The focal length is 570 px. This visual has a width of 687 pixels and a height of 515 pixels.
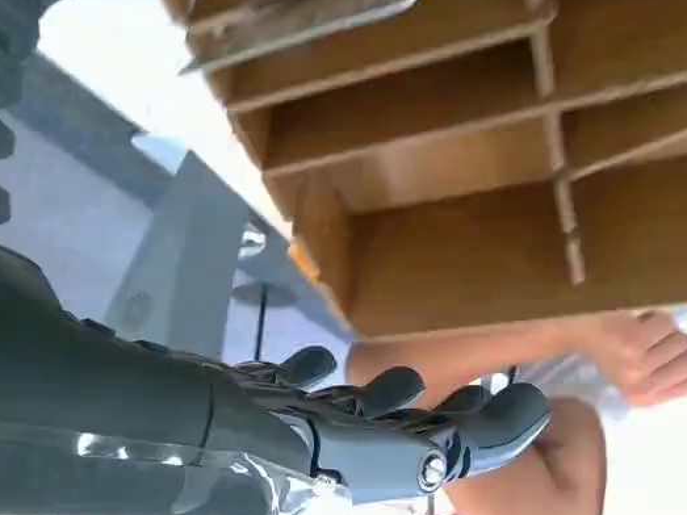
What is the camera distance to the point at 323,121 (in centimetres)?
20.2

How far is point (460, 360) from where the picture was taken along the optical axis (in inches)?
20.28

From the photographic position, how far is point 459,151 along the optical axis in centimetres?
23.7

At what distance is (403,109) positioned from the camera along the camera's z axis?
0.189m

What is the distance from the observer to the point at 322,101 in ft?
0.677

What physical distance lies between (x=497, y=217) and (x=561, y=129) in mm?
60

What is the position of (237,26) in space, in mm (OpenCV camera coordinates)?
(-31, -69, 173)

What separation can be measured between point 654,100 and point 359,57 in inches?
3.78

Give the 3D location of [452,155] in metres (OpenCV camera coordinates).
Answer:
(0.047, -0.043, 0.239)

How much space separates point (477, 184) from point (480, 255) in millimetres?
33

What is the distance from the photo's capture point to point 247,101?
186 mm

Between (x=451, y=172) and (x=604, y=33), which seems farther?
(x=451, y=172)

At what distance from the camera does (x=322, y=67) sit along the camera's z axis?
177 mm

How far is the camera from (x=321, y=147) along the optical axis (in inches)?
7.75

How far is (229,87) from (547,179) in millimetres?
139

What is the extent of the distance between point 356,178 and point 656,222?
0.415ft

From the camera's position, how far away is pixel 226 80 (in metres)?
0.186

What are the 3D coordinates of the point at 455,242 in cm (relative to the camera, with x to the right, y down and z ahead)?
(5.0, -0.7, 24.8)

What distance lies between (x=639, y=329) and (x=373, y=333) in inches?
13.79
